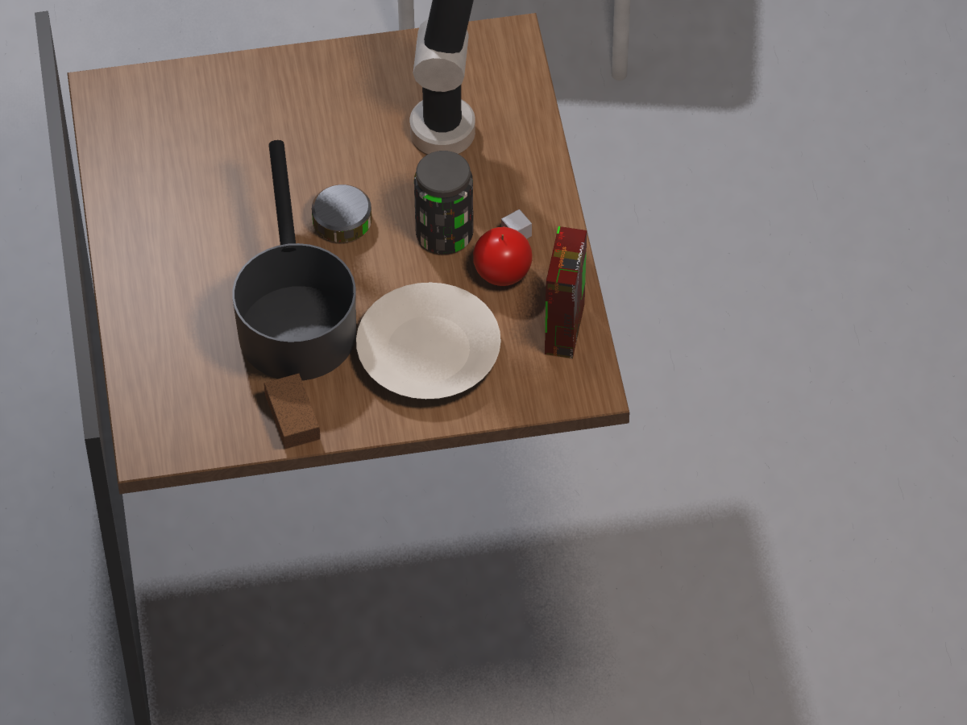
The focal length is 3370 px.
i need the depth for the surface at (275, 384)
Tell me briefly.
About 4.62 m from the camera.
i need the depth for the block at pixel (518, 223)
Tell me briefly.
About 4.79 m from the camera.
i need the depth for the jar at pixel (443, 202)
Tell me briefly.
About 4.69 m from the camera.
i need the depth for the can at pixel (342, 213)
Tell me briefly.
About 4.79 m from the camera.
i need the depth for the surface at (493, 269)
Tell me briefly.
About 4.71 m from the camera.
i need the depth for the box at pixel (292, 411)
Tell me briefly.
About 4.60 m from the camera.
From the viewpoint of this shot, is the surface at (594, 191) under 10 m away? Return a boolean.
true
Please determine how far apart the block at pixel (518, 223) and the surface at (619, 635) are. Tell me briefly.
Approximately 0.86 m.
